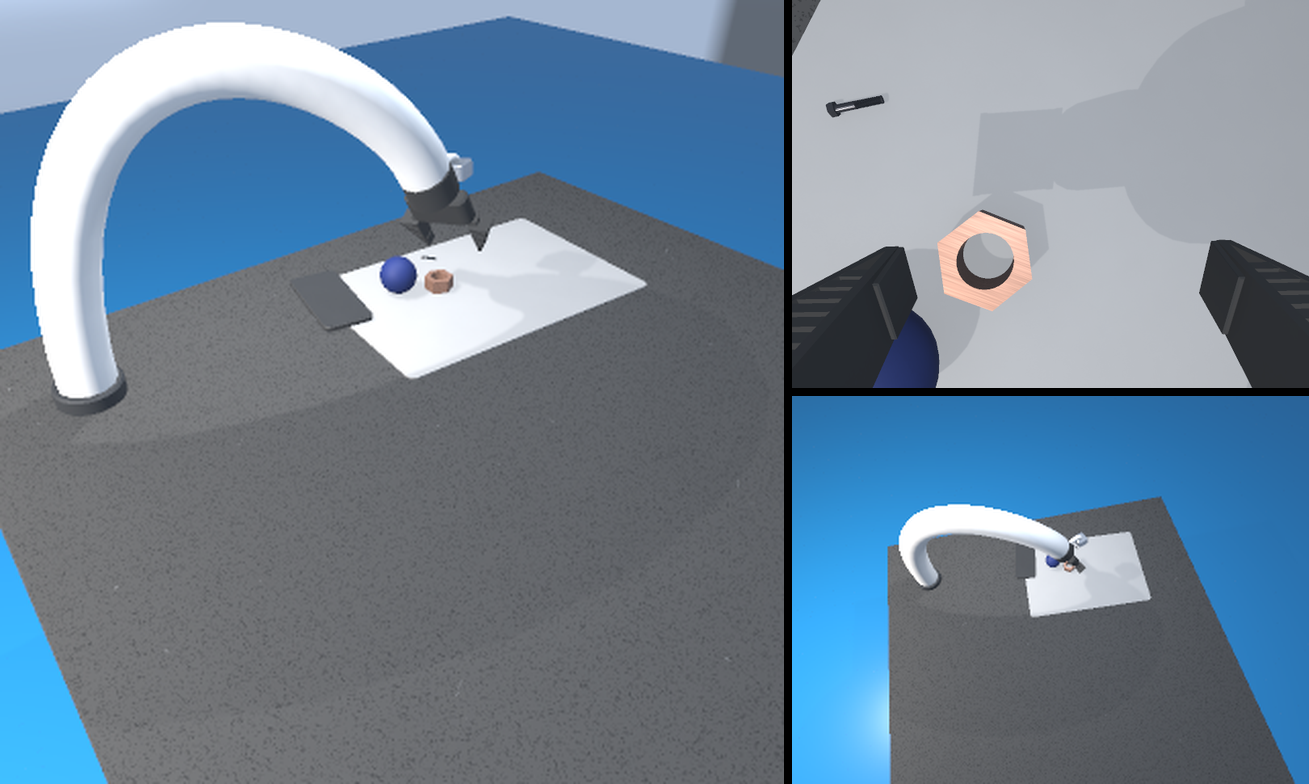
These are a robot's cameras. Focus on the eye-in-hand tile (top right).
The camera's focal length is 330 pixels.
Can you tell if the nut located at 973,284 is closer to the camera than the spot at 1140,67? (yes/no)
Yes.
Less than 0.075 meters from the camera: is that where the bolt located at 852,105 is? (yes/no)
No.
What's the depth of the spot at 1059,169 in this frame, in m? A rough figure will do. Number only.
0.17
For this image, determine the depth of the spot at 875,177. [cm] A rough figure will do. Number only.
16
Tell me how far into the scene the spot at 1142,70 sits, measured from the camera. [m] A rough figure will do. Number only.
0.17
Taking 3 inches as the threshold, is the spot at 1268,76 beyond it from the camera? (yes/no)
Yes.
